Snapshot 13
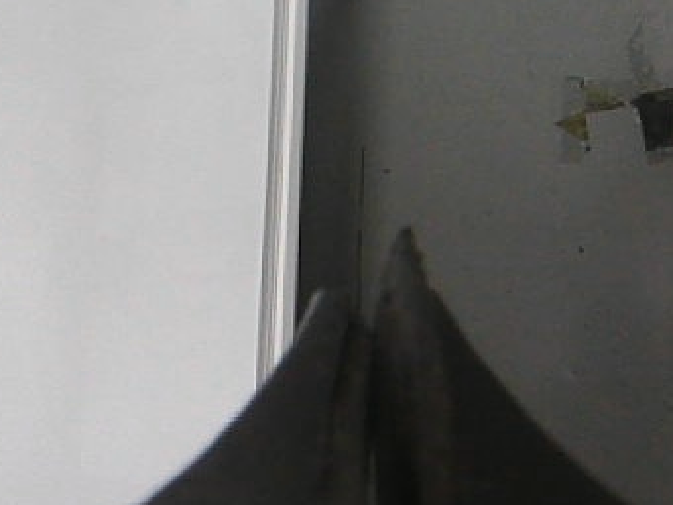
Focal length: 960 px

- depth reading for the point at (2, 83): 359 mm
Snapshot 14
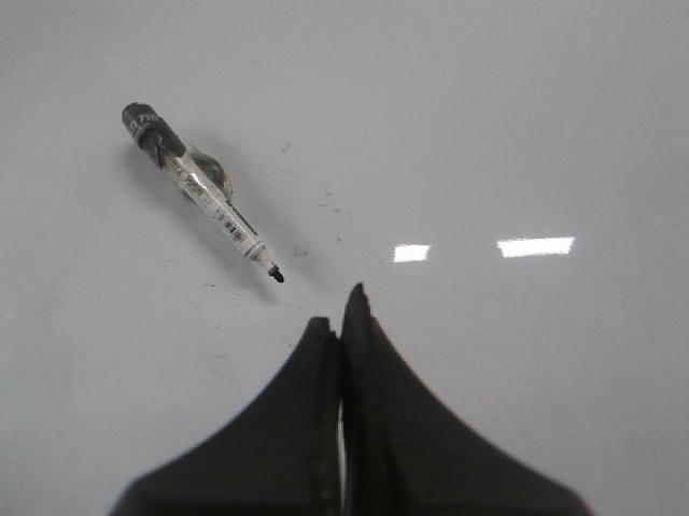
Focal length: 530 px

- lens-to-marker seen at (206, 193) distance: 310 mm
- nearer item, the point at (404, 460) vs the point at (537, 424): the point at (404, 460)
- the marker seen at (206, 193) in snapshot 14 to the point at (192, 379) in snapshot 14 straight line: 115 mm
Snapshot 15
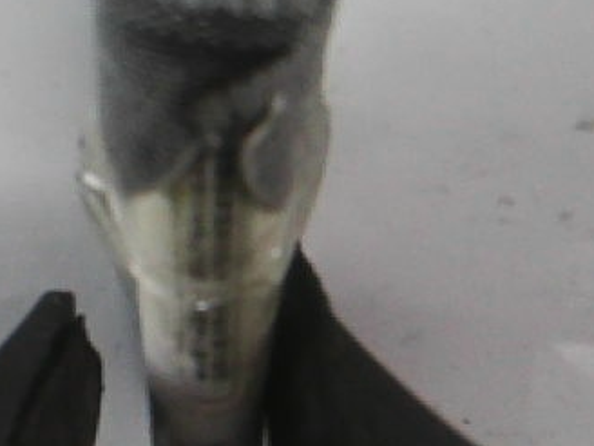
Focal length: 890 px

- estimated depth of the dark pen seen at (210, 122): 82 mm
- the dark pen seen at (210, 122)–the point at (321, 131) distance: 28 mm
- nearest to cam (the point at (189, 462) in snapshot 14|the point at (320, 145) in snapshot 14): the point at (189, 462) in snapshot 14
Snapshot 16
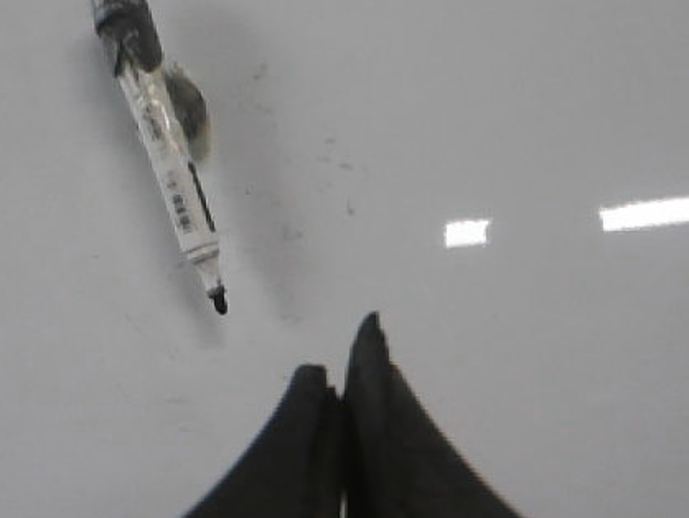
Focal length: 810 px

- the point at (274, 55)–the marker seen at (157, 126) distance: 59 mm
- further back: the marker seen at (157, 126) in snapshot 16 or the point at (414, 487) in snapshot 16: the marker seen at (157, 126) in snapshot 16
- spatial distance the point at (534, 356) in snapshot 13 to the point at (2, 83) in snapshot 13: 773 mm
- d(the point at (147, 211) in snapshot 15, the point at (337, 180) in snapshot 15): 32 mm
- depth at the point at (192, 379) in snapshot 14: 326 mm
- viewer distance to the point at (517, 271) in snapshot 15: 121 mm
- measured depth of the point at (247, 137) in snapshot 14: 340 mm
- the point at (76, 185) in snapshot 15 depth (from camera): 118 mm
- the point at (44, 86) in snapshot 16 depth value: 337 mm
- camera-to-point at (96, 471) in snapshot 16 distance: 331 mm
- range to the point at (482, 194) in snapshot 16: 325 mm
